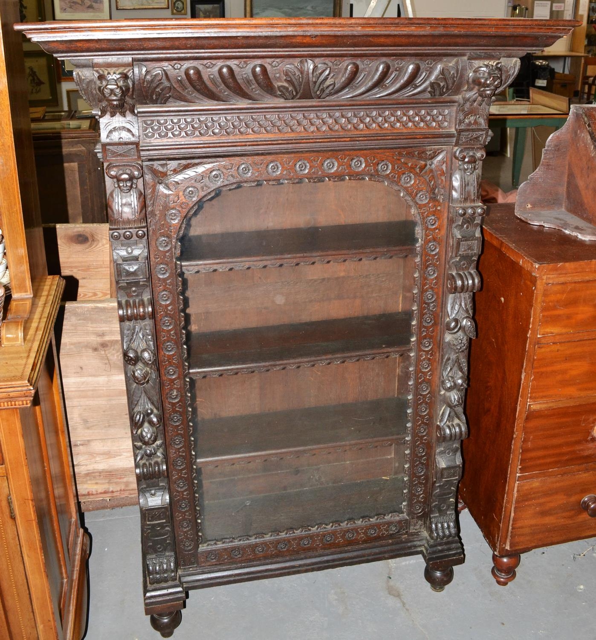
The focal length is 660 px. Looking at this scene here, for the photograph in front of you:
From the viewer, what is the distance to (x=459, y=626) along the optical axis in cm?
186

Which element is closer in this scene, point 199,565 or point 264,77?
point 264,77

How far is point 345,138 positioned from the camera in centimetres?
146

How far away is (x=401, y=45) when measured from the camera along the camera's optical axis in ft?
4.43

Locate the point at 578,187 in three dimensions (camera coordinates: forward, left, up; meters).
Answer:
(1.81, -0.76, 0.36)

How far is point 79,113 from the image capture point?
3.96 m

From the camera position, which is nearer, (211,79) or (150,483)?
(211,79)

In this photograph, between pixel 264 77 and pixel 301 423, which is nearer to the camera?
pixel 264 77

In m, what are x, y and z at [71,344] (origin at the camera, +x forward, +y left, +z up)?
(2.00, 0.68, -0.07)

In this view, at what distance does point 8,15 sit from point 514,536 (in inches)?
72.8

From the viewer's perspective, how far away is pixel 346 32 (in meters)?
1.29

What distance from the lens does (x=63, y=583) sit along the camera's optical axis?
167 centimetres

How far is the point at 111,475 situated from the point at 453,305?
126 cm

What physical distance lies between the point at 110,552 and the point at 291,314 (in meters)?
1.00

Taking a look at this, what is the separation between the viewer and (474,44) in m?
1.39

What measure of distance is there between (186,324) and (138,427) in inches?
11.1

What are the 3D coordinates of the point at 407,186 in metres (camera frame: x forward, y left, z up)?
(1.55, -0.26, 0.31)

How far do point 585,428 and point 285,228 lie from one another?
3.25 feet

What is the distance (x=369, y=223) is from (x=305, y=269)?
0.21m

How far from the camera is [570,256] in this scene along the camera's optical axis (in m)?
1.63

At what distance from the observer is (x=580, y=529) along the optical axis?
1.97 meters
